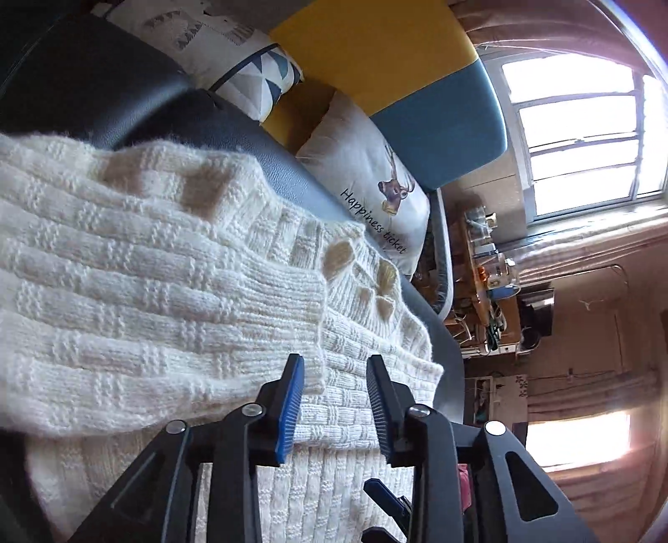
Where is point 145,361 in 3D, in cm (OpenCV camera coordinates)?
(-8.7, 3.1, 9.2)

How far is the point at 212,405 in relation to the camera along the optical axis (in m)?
0.117

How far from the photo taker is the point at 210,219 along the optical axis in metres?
0.136

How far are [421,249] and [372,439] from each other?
2.225 feet

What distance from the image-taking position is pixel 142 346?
94mm

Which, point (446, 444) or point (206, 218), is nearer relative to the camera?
point (446, 444)

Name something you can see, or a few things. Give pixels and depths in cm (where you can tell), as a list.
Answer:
- bed [125,92]
- sleeve [166,301]: 10.9 cm

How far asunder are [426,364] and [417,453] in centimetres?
33.0

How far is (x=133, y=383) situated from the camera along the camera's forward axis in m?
0.087

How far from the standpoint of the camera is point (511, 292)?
65.87 inches

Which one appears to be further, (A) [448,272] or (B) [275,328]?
(A) [448,272]

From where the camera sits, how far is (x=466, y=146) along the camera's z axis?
0.674 metres

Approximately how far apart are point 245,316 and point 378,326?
0.170 meters

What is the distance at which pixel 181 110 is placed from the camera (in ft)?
0.470

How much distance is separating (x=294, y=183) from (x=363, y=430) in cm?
24.6

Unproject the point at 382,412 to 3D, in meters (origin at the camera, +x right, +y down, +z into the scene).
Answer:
(0.017, 0.041, 0.081)

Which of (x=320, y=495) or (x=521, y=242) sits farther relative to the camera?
(x=521, y=242)

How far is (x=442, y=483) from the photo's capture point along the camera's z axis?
4.5cm
